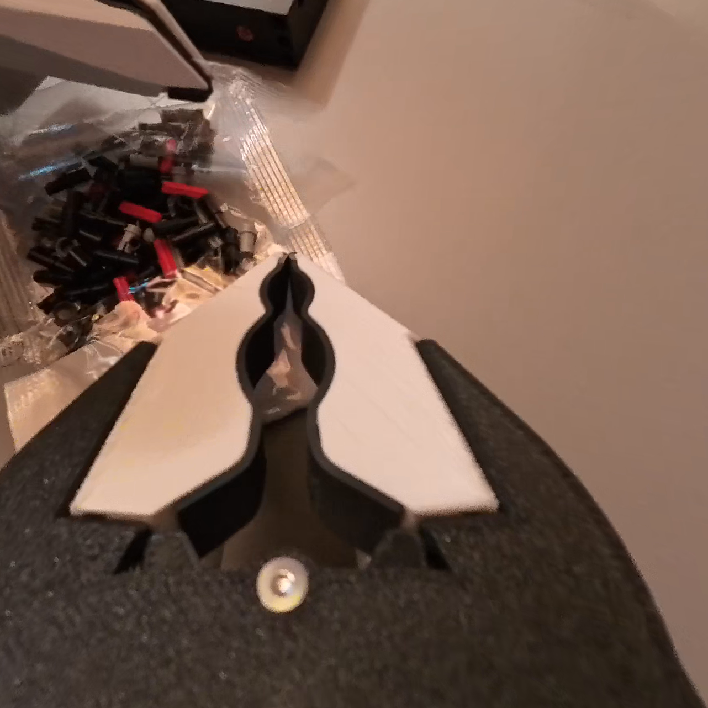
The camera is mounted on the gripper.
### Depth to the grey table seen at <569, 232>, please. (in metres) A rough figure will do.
0.15

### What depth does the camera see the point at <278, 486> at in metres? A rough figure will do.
0.14

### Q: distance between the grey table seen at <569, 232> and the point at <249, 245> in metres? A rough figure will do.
0.11

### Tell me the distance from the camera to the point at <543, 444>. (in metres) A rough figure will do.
0.08

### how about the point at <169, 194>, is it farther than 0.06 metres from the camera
yep

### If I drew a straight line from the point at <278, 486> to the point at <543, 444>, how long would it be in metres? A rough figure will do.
0.08

